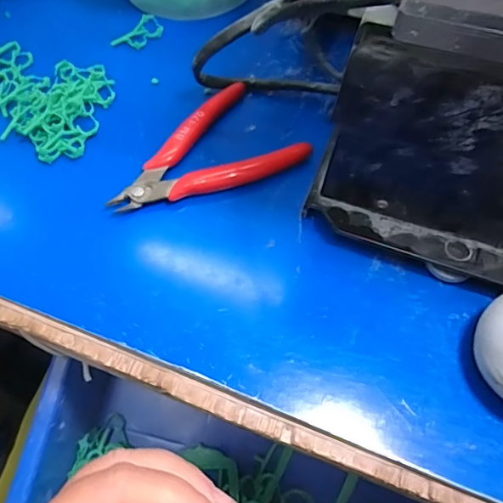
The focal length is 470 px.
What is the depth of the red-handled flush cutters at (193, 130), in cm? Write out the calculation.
Edges: (106, 205), (311, 147)
Real size: about 13.1 cm
Apparent size = sqrt((311 - 106)^2 + (205 - 147)^2) = 213 px
Depth = focal length * real size / apparent size = 470 * 13.1 / 213 = 28.9 cm
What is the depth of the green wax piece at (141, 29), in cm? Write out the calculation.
Edges: (114, 46), (150, 14)
Real size: about 3.7 cm
Apparent size = sqrt((150 - 114)^2 + (46 - 14)^2) = 48 px
Depth = focal length * real size / apparent size = 470 * 3.7 / 48 = 36.2 cm
